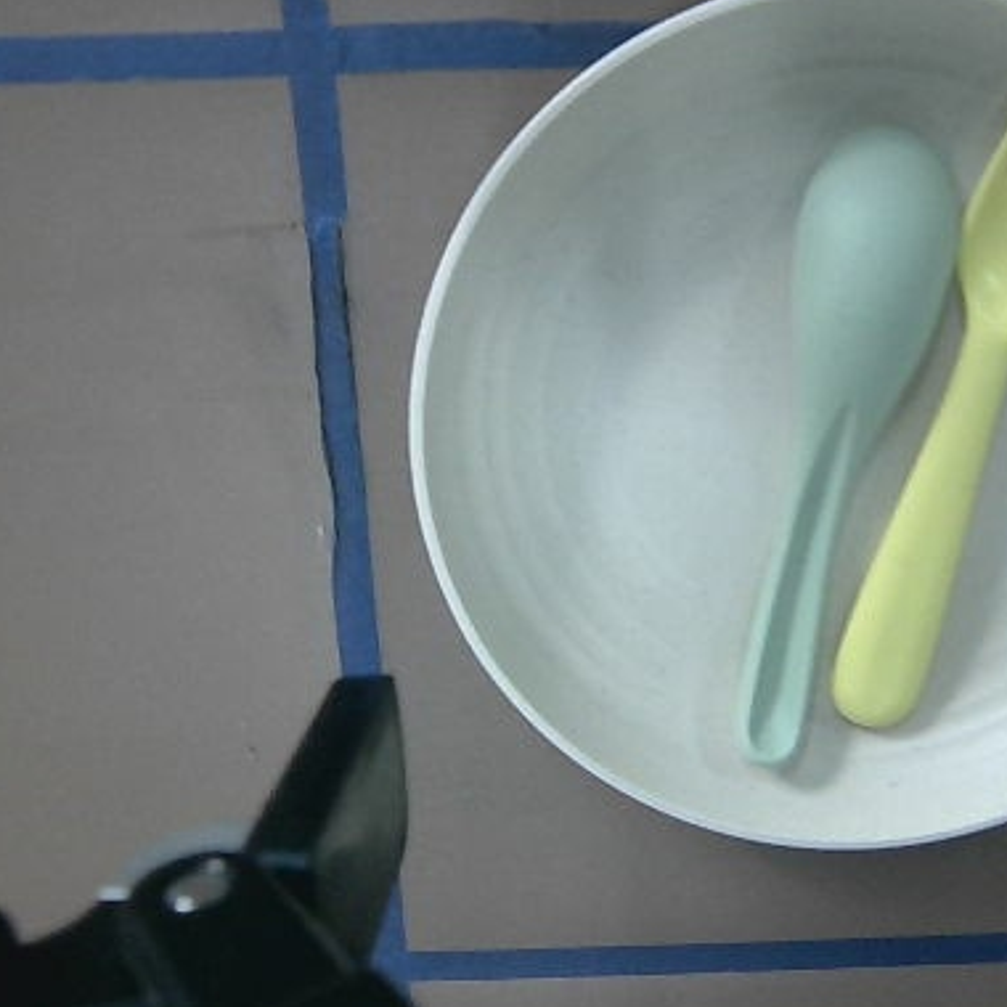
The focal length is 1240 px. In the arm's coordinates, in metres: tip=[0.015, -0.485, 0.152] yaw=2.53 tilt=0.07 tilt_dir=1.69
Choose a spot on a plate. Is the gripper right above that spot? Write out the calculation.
Plate: at (594, 438)
Spot straight below the gripper: (697, 414)
Gap right in the image ≈ -0.024 m
Gap up in the image ≈ -0.004 m
Image right, in the arm's axes = (cos(yaw), sin(yaw)) = (cos(2.53), sin(2.53)) = (-0.819, 0.574)
Image up, in the arm's axes = (-sin(yaw), cos(yaw)) = (-0.574, -0.819)
Move = gap right × image right + gap up × image up = -0.024 × (-0.819, 0.574) + (-0.004) × (-0.574, -0.819) = (0.022, -0.011) m
Goal = tip + move = (0.015, -0.485) + (0.022, -0.011) = (0.037, -0.496) m
Distance to move = √(0.022² + (-0.011)²) = 0.025 m
Lined up (within 0.02 m)? 0.025 ≥ 0.02, so no
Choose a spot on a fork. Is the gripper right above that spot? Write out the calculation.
Fork: at (963, 438)
Spot straight below the gripper: (697, 414)
Gap right in the image ≈ 0.061 m
Gap up in the image ≈ -0.004 m
Image right, in the arm's axes = (cos(yaw), sin(yaw)) = (cos(2.53), sin(2.53)) = (-0.819, 0.574)
Image up, in the arm's axes = (-sin(yaw), cos(yaw)) = (-0.574, -0.819)
Move = gap right × image right + gap up × image up = 0.061 × (-0.819, 0.574) + (-0.004) × (-0.574, -0.819) = (-0.048, 0.038) m
Goal = tip + move = (0.015, -0.485) + (-0.048, 0.038) = (-0.033, -0.447) m
Distance to move = √((-0.048)² + 0.038²) = 0.061 m
Lined up (within 0.02 m)? 0.061 ≥ 0.02, so no
